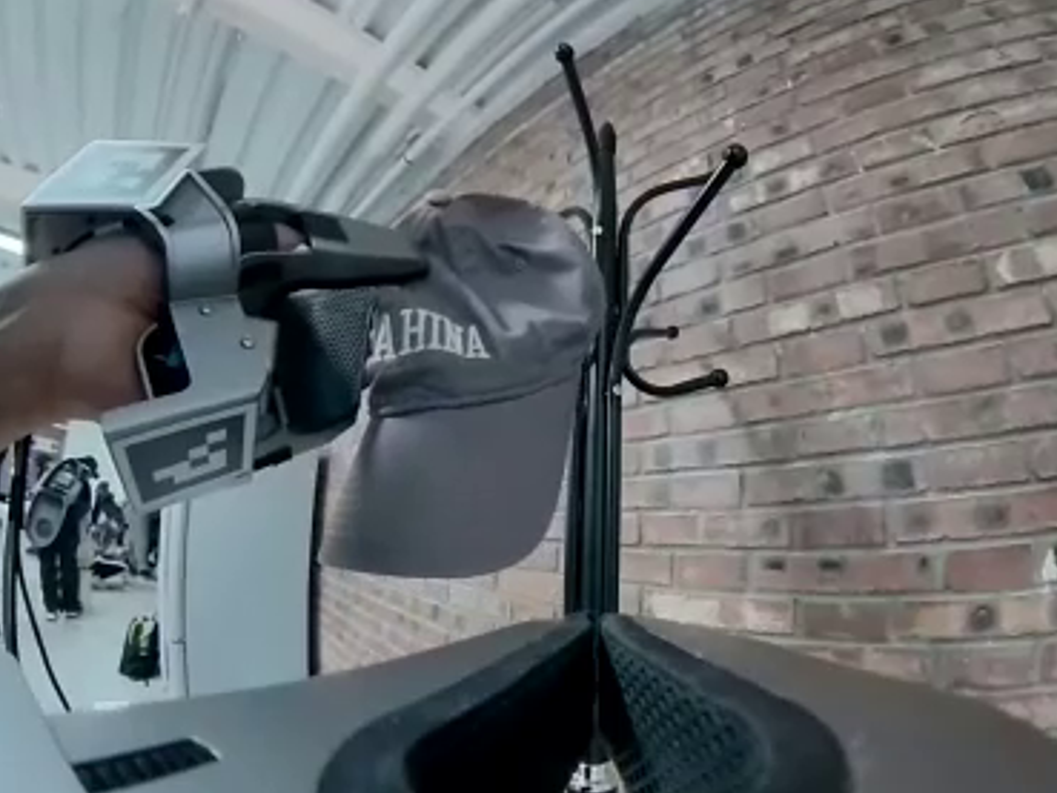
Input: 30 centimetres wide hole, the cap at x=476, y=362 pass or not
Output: yes
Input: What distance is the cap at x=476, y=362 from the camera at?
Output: The distance between the lens and the cap at x=476, y=362 is 20.3 centimetres.
